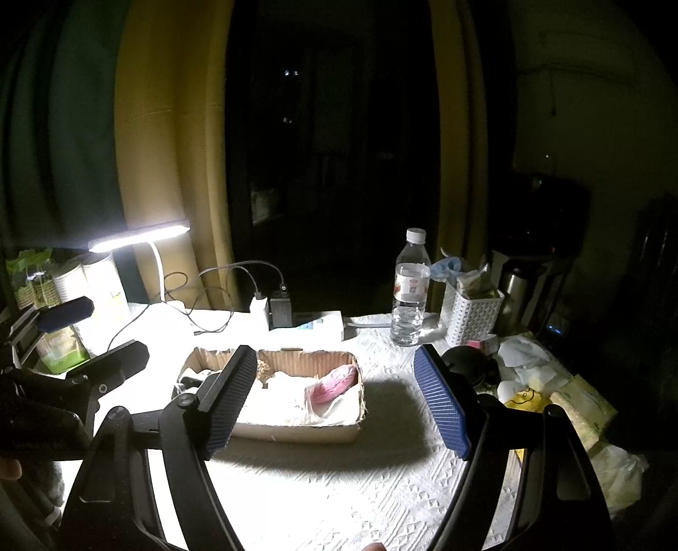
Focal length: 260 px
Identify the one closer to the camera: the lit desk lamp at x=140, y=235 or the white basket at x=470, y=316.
The lit desk lamp
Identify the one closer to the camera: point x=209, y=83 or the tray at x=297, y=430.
The tray at x=297, y=430
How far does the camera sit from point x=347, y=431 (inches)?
11in
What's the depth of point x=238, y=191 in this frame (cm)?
66cm
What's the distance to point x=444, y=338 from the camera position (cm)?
50cm
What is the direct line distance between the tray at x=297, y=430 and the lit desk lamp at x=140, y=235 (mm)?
314mm
